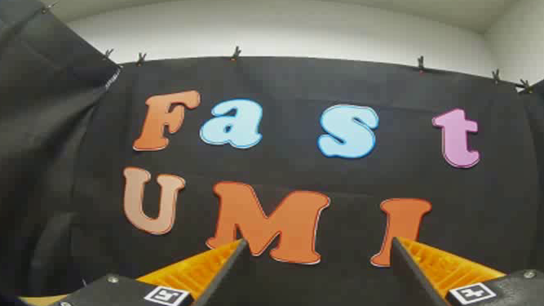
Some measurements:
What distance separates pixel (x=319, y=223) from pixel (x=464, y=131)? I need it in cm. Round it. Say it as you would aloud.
fifty-seven centimetres
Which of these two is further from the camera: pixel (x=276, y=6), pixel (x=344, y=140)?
pixel (x=276, y=6)
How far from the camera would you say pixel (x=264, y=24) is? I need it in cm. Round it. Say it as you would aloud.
one hundred ninety-six centimetres
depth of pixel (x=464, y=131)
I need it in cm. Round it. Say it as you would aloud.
seventy centimetres
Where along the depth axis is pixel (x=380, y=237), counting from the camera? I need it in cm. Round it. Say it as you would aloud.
sixty-five centimetres
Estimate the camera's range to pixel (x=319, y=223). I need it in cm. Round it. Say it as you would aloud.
sixty-nine centimetres
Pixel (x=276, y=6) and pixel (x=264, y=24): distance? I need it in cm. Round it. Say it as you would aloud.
twenty-seven centimetres
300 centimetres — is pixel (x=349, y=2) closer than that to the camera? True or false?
true
